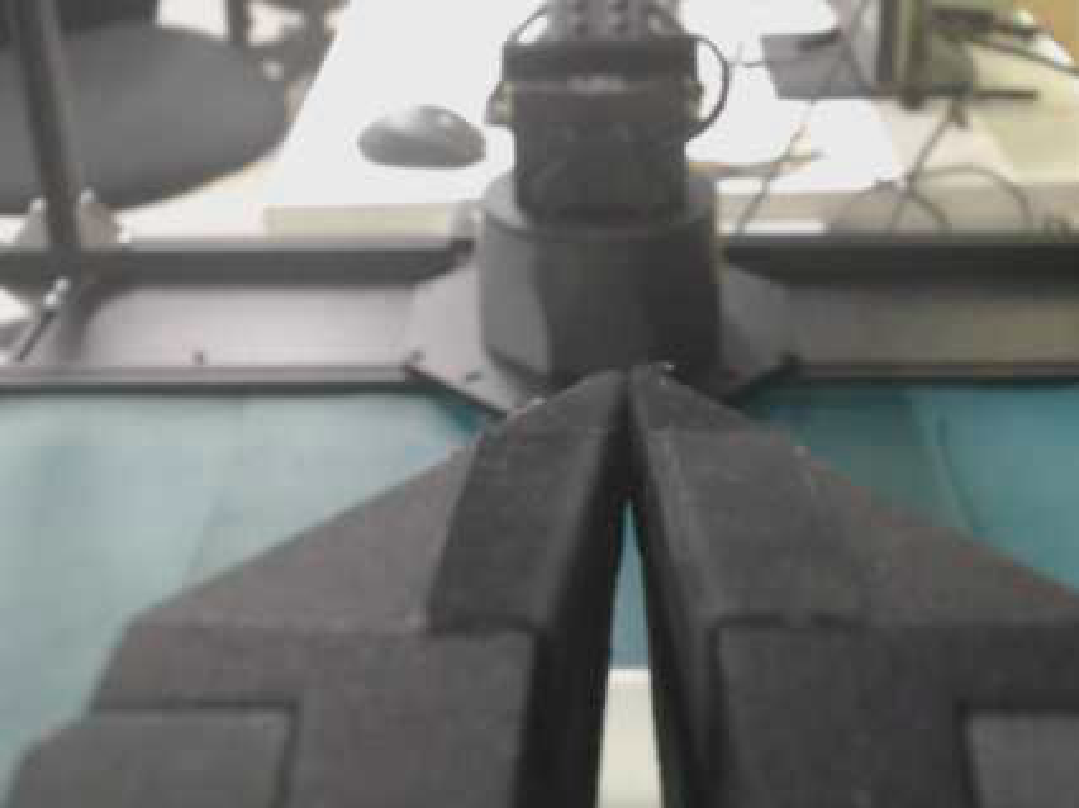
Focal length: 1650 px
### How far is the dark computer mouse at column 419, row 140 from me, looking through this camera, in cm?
Somewhere near 130.0 centimetres.

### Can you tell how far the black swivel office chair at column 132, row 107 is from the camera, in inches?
84.6 inches from the camera.

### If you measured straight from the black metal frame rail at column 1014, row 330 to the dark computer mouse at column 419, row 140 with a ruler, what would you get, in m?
0.575 metres

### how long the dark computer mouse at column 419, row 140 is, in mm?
About 104 millimetres.

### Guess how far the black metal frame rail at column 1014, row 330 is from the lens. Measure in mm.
Close to 887 millimetres.

